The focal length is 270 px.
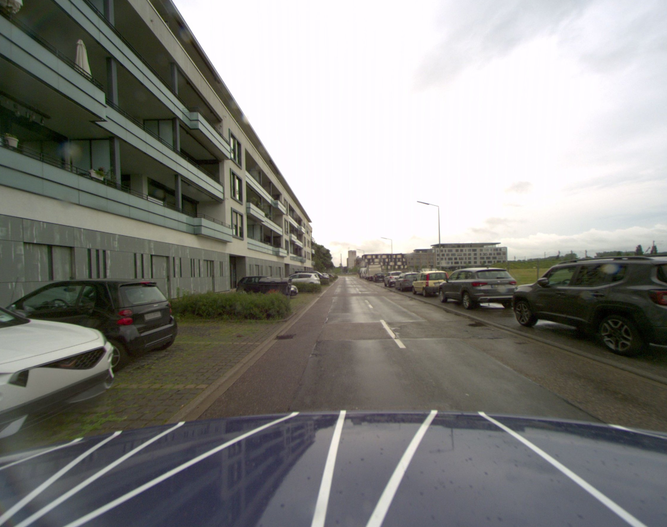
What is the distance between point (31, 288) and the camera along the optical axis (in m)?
9.09

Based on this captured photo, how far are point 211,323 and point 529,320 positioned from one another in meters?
9.56

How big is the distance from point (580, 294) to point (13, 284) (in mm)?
14836

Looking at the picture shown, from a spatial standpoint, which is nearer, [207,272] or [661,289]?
[661,289]

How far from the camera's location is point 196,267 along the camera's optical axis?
1860cm

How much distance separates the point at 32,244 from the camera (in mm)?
9099

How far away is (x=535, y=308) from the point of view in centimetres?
639

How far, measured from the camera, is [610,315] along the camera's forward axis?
4.42 metres

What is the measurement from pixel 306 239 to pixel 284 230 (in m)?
25.6

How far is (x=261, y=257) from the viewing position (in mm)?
32682

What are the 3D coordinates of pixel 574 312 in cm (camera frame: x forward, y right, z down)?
(516, 482, 97)

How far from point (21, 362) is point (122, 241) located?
11998 mm

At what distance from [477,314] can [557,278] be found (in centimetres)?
386

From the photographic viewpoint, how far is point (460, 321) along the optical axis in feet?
28.9

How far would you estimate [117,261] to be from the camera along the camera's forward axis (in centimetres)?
1228

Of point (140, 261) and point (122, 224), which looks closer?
point (122, 224)

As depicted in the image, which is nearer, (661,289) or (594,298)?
(661,289)

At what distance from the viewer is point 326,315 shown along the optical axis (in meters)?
10.9

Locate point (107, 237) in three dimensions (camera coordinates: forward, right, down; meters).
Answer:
(11.85, -9.57, -1.08)

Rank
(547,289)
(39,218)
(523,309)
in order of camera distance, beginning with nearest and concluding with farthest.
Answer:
(547,289)
(523,309)
(39,218)

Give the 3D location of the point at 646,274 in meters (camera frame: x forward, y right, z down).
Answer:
(4.09, 4.97, 0.18)

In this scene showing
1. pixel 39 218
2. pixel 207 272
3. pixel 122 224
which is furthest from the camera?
pixel 207 272

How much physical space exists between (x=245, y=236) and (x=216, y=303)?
19424 millimetres
